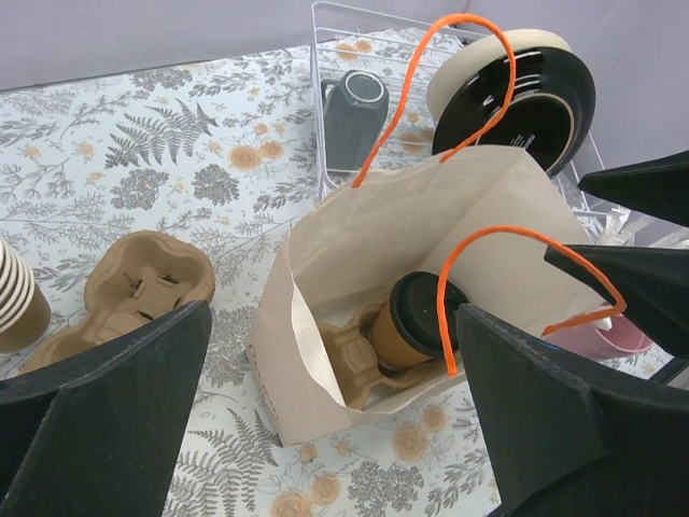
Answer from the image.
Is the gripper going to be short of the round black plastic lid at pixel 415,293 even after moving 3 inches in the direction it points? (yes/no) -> Yes.
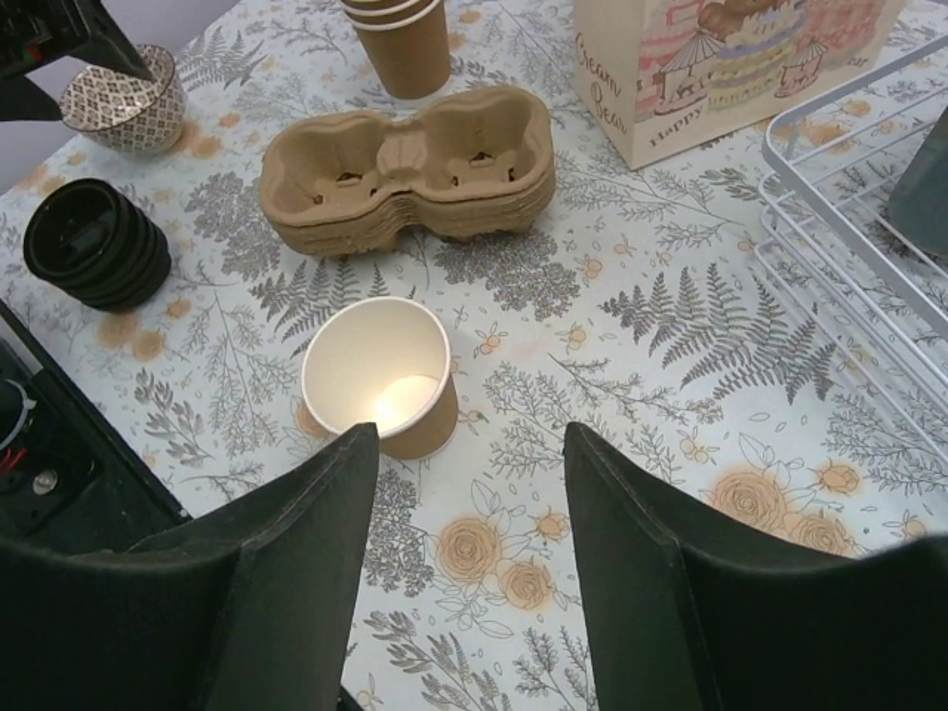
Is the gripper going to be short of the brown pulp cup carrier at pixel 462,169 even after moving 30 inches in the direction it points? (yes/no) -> No.
